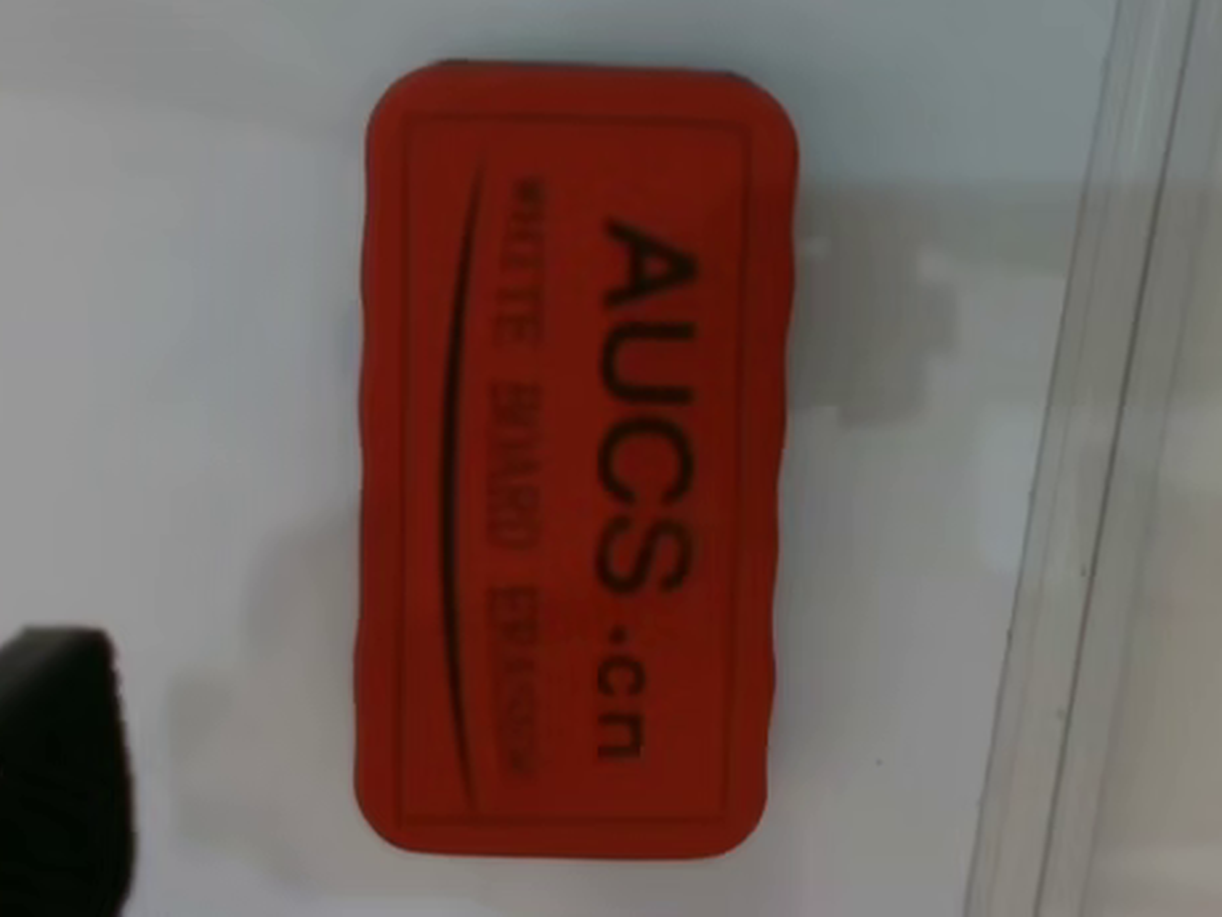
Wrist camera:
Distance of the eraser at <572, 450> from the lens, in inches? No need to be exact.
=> Approximately 9in
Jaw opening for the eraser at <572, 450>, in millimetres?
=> Approximately 57mm
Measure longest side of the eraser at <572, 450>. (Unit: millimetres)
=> Approximately 110mm
